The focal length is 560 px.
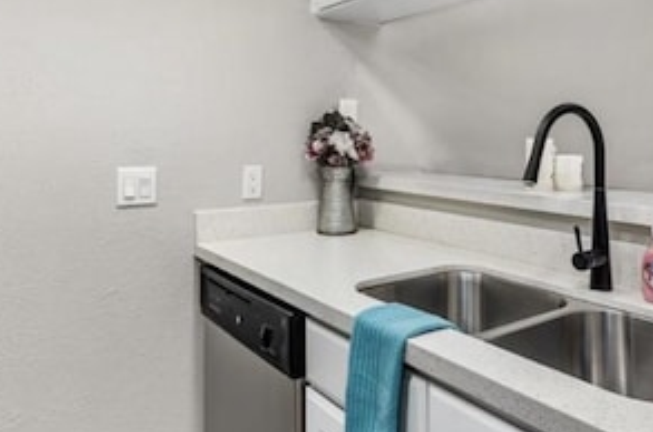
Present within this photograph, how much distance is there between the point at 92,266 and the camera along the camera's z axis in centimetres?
186

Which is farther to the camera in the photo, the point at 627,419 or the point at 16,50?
the point at 16,50

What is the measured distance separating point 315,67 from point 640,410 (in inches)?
66.4

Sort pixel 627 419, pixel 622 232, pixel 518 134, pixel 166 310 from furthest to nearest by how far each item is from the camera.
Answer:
1. pixel 518 134
2. pixel 166 310
3. pixel 622 232
4. pixel 627 419

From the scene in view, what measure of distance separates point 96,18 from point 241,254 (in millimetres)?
880

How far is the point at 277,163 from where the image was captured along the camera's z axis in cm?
216

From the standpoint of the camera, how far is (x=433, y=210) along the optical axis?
2.02m

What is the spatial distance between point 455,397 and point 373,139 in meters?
1.46

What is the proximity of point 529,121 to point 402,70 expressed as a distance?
61 centimetres

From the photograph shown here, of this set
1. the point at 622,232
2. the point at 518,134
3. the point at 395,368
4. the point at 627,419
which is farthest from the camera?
the point at 518,134

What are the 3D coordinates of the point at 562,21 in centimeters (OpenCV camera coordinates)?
(106, -88, 236)

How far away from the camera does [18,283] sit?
5.78 feet

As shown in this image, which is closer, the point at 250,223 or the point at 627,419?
the point at 627,419

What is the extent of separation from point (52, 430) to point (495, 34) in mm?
2227

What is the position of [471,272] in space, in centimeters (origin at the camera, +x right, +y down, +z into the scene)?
(44, 16, 170)

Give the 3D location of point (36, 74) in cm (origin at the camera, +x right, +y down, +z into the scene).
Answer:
(-86, -44, 170)

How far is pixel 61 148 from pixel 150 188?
299mm

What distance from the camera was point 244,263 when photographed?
68.8 inches

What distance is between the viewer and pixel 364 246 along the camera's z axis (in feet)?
6.52

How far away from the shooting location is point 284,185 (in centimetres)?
219

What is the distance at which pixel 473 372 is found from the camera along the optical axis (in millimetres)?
988

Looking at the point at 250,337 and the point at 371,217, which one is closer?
the point at 250,337

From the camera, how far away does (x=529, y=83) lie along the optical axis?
7.90 ft
